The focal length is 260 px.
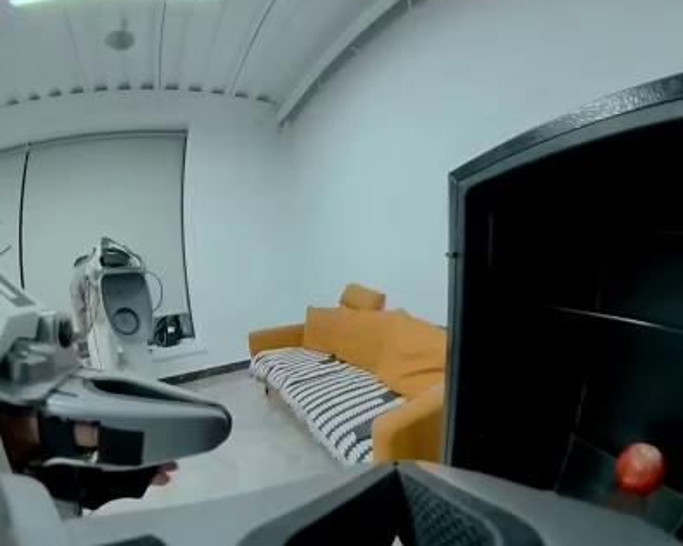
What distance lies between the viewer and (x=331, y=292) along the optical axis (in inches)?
86.45

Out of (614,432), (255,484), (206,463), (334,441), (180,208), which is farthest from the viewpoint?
(180,208)

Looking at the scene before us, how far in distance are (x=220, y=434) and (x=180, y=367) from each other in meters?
2.90

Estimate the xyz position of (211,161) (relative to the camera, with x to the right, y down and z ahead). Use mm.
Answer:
(-1384, -1213, 2737)

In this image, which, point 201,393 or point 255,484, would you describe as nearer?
point 255,484

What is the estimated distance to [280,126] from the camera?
10.023ft

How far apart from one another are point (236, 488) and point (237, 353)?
1.85 m

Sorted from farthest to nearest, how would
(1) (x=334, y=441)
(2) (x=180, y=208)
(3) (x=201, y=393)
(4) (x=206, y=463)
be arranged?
(2) (x=180, y=208)
(3) (x=201, y=393)
(4) (x=206, y=463)
(1) (x=334, y=441)

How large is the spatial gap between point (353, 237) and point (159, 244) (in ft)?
6.76

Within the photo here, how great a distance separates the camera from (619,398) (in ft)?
0.83

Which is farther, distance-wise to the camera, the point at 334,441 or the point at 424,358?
the point at 424,358

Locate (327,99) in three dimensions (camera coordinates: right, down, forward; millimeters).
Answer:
(-168, -1574, 2282)

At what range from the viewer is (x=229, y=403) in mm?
1879

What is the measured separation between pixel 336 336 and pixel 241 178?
2.13 m

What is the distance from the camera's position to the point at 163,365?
2.34 m

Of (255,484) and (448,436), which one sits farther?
(255,484)

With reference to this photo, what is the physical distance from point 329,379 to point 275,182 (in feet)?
7.85

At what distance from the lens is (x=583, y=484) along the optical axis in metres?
0.26

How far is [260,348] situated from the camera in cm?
195.4

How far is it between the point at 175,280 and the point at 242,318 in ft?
2.64

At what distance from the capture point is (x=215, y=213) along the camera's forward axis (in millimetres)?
2722

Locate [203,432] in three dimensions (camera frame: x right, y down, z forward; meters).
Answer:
(-0.084, 0.087, 0.127)

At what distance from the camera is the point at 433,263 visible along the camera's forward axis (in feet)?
4.08
